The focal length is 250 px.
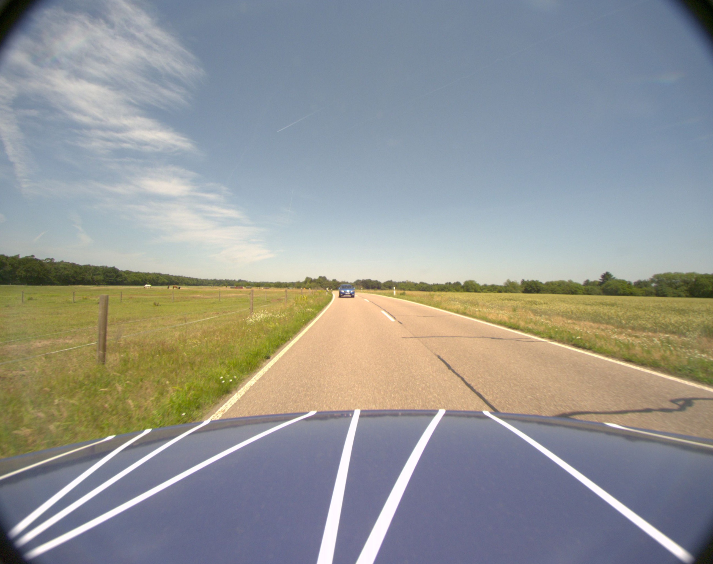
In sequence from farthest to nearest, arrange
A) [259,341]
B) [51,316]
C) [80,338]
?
[51,316] → [80,338] → [259,341]

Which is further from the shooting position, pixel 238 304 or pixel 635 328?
pixel 238 304

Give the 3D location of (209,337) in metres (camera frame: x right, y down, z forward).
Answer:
(-4.46, 1.58, 7.54)

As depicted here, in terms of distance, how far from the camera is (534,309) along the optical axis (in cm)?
1809

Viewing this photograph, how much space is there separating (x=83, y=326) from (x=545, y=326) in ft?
69.8

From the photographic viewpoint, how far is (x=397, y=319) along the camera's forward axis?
11360 mm

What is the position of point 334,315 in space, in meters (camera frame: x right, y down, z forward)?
(-1.24, 1.59, 13.19)

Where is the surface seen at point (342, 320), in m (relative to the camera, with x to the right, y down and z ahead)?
(-0.71, 1.60, 11.23)

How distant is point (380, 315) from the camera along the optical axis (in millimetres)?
12991

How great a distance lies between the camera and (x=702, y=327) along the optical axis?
9413 mm

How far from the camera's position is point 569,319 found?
48.9 feet

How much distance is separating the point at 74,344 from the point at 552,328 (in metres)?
16.6

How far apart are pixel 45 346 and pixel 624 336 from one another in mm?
21568

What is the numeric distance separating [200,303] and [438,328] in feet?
94.0

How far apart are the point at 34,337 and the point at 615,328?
81.8ft

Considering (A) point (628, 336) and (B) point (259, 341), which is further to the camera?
(A) point (628, 336)

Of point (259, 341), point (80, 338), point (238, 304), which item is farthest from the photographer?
point (238, 304)

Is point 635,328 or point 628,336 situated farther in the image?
point 635,328

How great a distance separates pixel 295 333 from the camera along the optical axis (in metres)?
8.00

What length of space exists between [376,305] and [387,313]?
5332mm

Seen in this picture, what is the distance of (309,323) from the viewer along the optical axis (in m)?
10.2

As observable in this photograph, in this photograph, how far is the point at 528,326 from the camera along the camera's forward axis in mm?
8545

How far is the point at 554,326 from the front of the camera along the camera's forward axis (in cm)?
866
